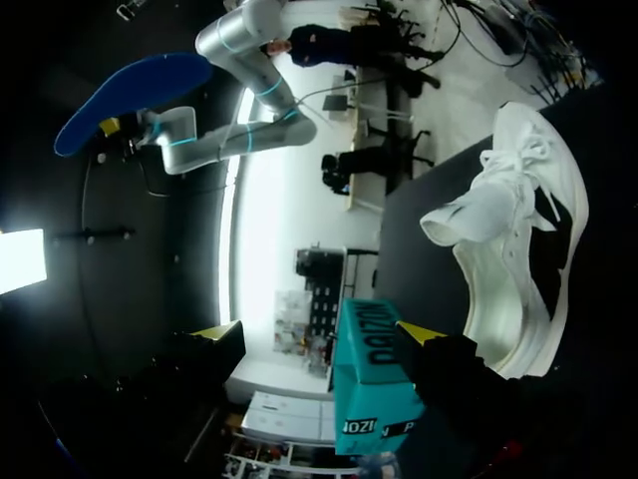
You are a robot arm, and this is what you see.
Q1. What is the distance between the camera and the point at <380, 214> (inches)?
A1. approximately 124 in

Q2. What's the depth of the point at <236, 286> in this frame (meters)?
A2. approximately 3.40 m

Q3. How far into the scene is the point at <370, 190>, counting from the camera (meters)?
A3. approximately 3.15 m

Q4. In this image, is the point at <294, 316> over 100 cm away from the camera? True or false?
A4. true

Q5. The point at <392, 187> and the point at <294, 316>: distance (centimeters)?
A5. approximately 250 cm

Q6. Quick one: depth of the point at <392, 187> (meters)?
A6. approximately 3.10 m

